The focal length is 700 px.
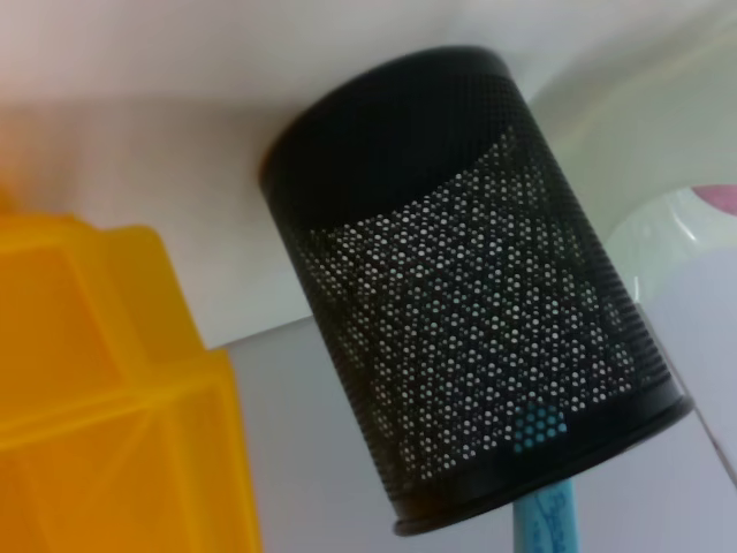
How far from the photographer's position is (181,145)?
0.547 ft

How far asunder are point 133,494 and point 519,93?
14.2 cm

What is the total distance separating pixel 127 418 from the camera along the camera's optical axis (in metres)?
0.116

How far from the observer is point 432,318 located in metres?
0.160

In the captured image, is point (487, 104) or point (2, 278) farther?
point (487, 104)

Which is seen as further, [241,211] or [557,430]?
[241,211]

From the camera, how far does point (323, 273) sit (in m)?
0.176

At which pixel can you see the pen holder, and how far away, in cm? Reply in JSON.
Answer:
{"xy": [472, 289], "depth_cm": 15.9}

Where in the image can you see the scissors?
[546, 524]

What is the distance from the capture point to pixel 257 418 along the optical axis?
1.181 ft

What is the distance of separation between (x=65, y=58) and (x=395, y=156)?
7.4cm

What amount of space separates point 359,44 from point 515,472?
10.0 cm

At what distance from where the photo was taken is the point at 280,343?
37.5 cm

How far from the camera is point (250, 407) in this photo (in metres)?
0.361

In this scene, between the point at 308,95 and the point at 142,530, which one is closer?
the point at 142,530

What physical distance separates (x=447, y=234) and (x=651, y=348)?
0.184ft

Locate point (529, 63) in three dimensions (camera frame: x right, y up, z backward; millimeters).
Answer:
(44, 62, -202)

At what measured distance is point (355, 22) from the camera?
150mm

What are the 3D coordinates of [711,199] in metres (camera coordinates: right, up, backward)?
(0.137, 0.032, -0.288)
